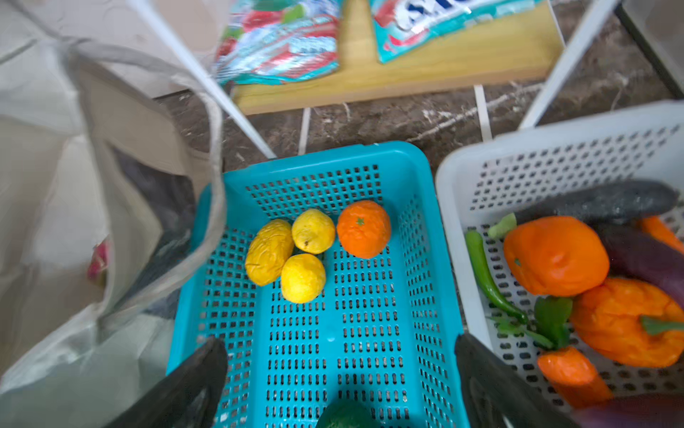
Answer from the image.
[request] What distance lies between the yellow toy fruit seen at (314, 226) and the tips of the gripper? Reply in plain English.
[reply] The yellow toy fruit seen at (314, 226) is located 8.2 in from the end effector's fingertips.
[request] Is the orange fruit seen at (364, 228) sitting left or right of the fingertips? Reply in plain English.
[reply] To bring the tool in line with the orange fruit seen at (364, 228), nudge it right.
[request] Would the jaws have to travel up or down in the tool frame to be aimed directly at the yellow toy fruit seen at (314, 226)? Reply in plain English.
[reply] For pointing at the yellow toy fruit seen at (314, 226), the required vertical shift in the gripper frame is down.
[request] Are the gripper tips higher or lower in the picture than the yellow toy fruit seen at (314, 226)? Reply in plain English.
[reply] The gripper tips are lower in the picture.
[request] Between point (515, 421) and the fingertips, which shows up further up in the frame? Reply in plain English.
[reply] In the frame, the fingertips appear further up.
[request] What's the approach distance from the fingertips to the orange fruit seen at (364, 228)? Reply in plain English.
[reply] Moving straight along its axis, the tool tip reaches the level of the orange fruit seen at (364, 228) after 7.0 in.
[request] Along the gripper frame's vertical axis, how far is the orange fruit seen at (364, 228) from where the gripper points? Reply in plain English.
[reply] For the arm to point straight at the orange fruit seen at (364, 228), its up/down shift in the end effector's frame is 2.1 in down.
